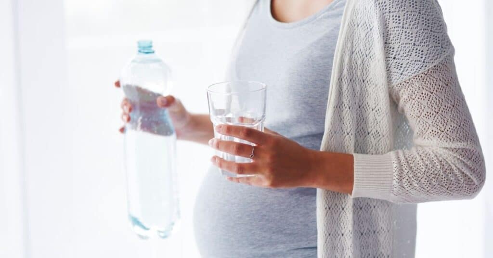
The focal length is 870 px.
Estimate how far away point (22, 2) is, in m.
1.881
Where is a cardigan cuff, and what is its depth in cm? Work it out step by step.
Location: (372, 176)
Edge pixels: (372, 155), (372, 197)
Span in pixels = 197 - 155 = 42 px
Physical span ≈ 6.0 cm
Distance = focal length · physical span / span in pixels = 870 · 6.0 / 42 = 124.3 cm
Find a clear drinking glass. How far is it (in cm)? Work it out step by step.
Location: (237, 112)
Edge pixels: (231, 176), (239, 81)
Span in pixels = √((239 - 231)² + (176 - 81)²) = 95 px
Physical span ≈ 13.7 cm
Distance = focal length · physical span / span in pixels = 870 · 13.7 / 95 = 125.5 cm
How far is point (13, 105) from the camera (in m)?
1.910
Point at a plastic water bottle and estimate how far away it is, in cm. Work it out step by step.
Location: (149, 147)
Edge pixels: (143, 40), (154, 234)
Span in pixels = √((154 - 143)² + (234 - 40)²) = 194 px
Physical span ≈ 35.4 cm
Distance = focal length · physical span / span in pixels = 870 · 35.4 / 194 = 158.8 cm
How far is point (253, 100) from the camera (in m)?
1.229
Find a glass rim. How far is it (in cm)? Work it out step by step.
Location: (237, 92)
Edge pixels: (206, 88), (266, 85)
Span in pixels = √((266 - 206)² + (88 - 85)²) = 60 px
Physical span ≈ 8.5 cm
Distance = focal length · physical span / span in pixels = 870 · 8.5 / 60 = 123.2 cm
